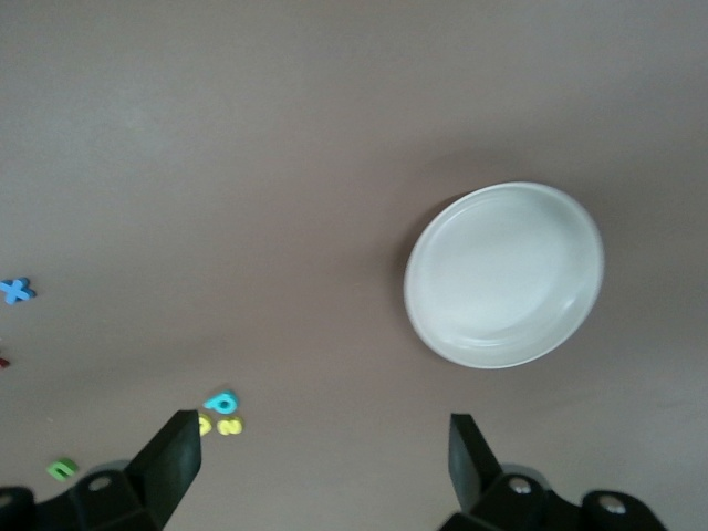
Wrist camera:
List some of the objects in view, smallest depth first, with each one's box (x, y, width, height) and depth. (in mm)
1. blue letter x: [0, 278, 35, 27], 423 mm
2. white plate: [404, 183, 200, 185], 445 mm

